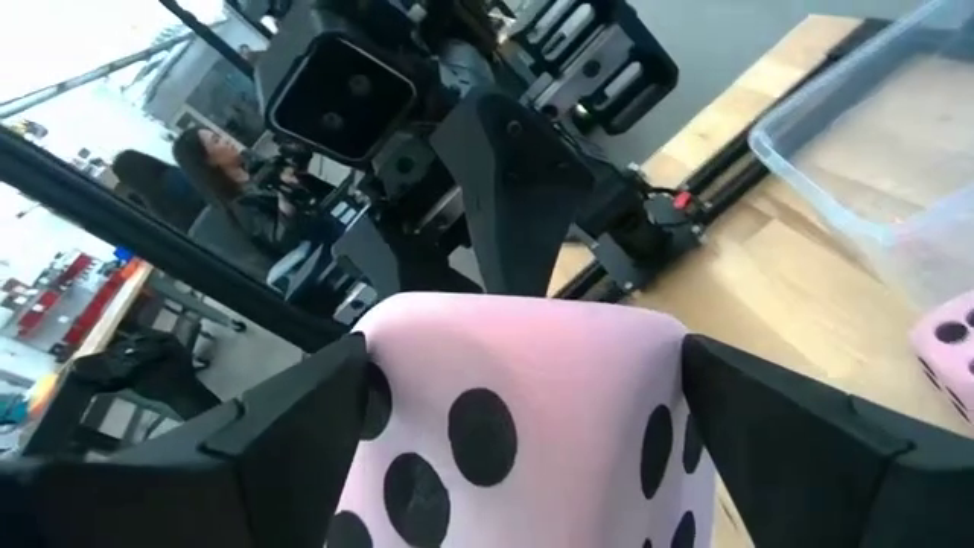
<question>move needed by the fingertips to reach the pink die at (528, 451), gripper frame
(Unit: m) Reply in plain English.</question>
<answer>Approximately 0.002 m left, 0.008 m down and 0.022 m back.</answer>
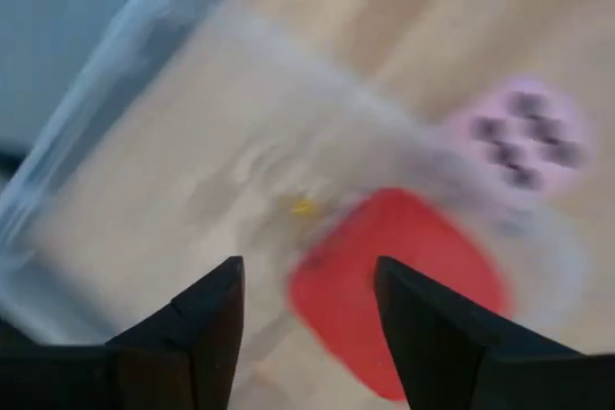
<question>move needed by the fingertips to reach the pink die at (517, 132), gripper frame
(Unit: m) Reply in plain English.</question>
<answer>Approximately 0.202 m right, 0.009 m up and 0.224 m forward.</answer>
